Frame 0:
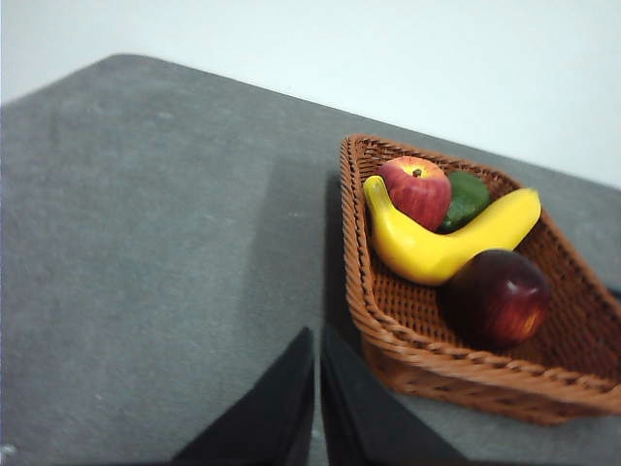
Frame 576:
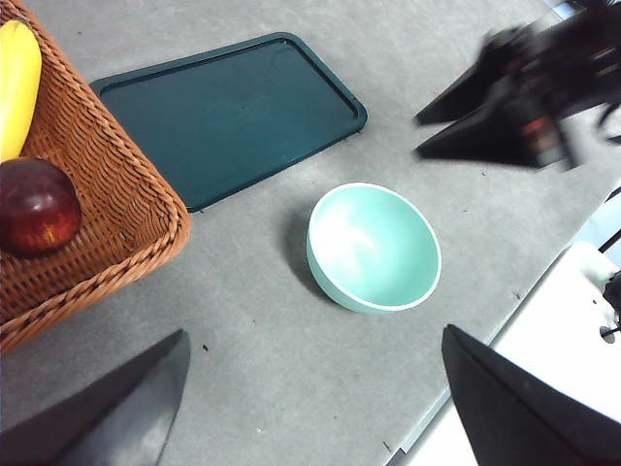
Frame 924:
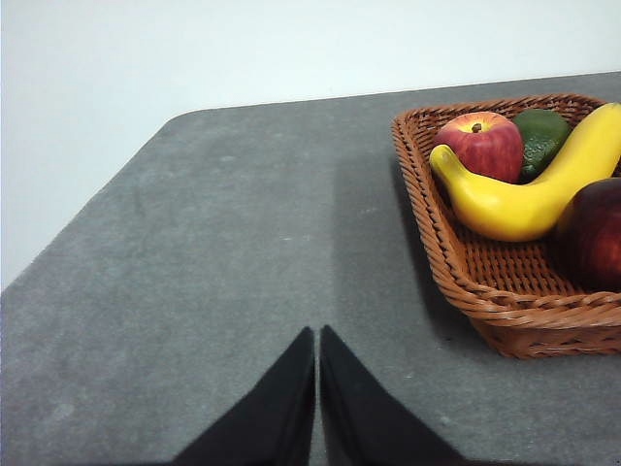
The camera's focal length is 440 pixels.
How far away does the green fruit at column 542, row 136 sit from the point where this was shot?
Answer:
0.361 meters
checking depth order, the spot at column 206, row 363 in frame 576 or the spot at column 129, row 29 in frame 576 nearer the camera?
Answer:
the spot at column 206, row 363 in frame 576
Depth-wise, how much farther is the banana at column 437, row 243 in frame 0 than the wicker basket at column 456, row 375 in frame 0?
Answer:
0.109 meters
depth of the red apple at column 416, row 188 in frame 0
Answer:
0.345 meters
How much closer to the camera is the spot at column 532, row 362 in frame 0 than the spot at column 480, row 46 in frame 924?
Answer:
0.347 meters
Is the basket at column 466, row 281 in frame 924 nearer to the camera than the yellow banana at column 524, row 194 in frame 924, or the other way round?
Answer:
the basket
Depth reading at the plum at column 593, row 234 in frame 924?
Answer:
0.255 meters
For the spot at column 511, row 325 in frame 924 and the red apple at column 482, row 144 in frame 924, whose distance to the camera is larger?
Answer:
the red apple at column 482, row 144 in frame 924
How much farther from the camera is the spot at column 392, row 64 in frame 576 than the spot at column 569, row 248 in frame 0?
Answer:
0.245 meters
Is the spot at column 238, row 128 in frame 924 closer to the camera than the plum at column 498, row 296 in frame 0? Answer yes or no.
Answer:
no
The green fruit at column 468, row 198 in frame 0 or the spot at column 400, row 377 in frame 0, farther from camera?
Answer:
the green fruit at column 468, row 198 in frame 0
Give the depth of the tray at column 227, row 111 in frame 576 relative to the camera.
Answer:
0.459 meters
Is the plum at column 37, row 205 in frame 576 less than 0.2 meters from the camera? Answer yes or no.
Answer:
no
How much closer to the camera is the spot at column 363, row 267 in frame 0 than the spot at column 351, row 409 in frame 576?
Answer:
0.094 meters
